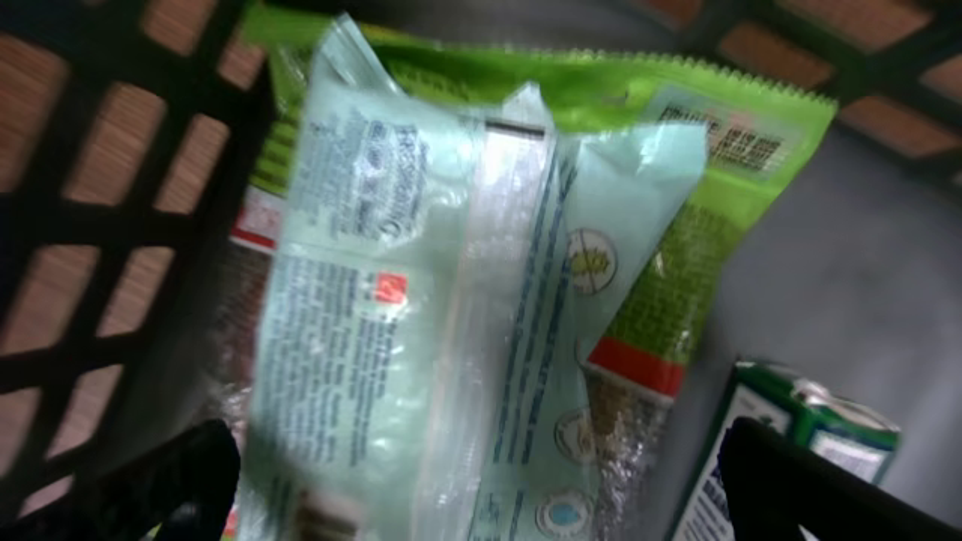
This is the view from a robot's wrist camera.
The distance between the lens and the green box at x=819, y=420 is 0.109 m.
To center on the green box, the arm must translate right.
